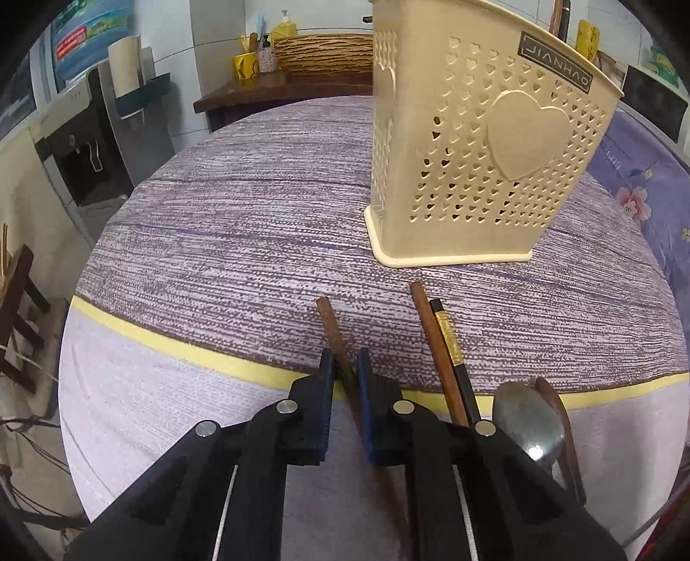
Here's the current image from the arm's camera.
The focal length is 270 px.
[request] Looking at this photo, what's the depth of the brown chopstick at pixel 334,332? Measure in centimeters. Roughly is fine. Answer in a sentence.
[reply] The scene depth at the brown chopstick at pixel 334,332 is 14 centimeters.
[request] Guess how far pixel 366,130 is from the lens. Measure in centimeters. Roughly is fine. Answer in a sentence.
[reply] Looking through the camera, pixel 366,130 is about 29 centimeters away.
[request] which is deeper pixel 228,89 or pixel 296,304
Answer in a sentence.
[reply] For pixel 228,89 versus pixel 296,304, the deeper object is pixel 228,89.
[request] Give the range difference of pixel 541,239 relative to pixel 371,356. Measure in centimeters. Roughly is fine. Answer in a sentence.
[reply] The camera's distance to pixel 541,239 is greater than its distance to pixel 371,356 by 6 centimeters.
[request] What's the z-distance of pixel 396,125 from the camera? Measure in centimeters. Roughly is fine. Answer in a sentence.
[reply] In this image, the depth of pixel 396,125 is roughly 9 centimeters.
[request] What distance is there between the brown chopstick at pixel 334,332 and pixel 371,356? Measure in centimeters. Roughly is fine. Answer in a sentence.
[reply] Taking depth into account, the brown chopstick at pixel 334,332 and pixel 371,356 are 2 centimeters apart.
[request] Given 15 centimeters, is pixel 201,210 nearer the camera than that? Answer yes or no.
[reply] No
